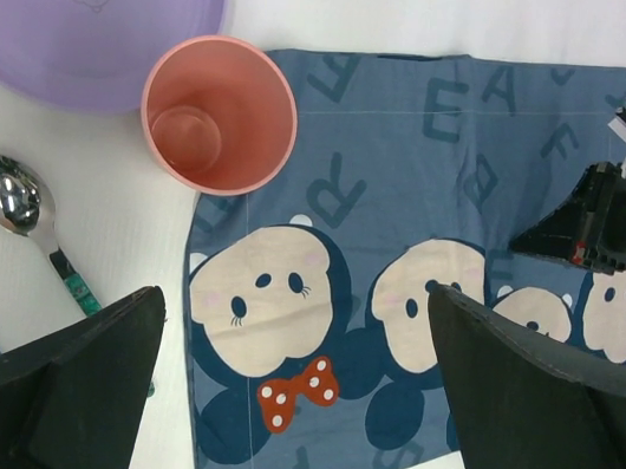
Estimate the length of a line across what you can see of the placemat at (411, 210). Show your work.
Real span ≈ 41.4 cm
Edge pixels: (410, 465), (412, 57)
Span in the image = √((412 - 410)² + (465 - 57)²) = 408 px
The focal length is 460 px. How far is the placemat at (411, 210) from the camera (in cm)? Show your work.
Depth = focal length × real span / span in the image = 460 × 41.4 / 408 = 46.7 cm
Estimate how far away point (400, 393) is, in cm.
46.7
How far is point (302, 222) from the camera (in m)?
0.412
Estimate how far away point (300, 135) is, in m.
0.406
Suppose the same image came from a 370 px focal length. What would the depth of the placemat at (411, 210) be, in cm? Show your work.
Depth = focal length × real span / span in the image = 370 × 41.4 / 408 = 37.5 cm
